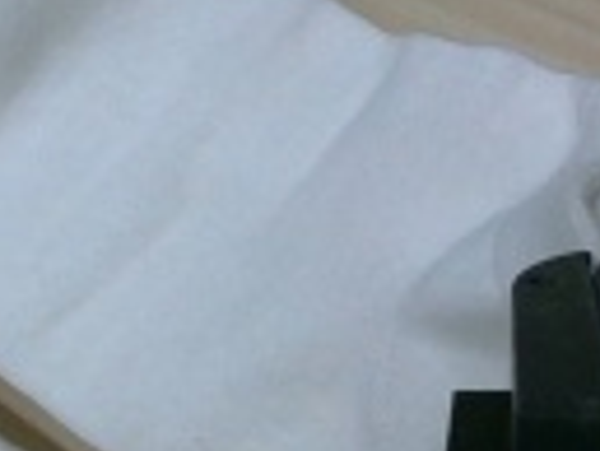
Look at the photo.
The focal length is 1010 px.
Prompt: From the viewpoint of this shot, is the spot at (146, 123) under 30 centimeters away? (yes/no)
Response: yes

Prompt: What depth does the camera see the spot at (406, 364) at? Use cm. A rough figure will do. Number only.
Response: 13

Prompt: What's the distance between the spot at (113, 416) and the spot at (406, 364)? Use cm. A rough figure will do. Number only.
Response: 5

